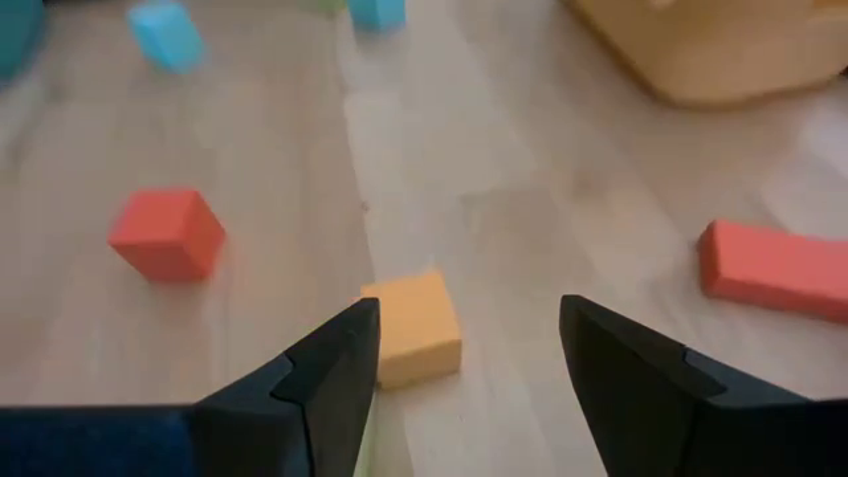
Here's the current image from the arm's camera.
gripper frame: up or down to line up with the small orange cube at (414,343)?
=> It's down in the gripper's frame.
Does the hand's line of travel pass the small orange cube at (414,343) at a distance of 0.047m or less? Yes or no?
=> yes
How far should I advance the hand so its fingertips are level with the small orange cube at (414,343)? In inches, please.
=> 1.0in ahead.
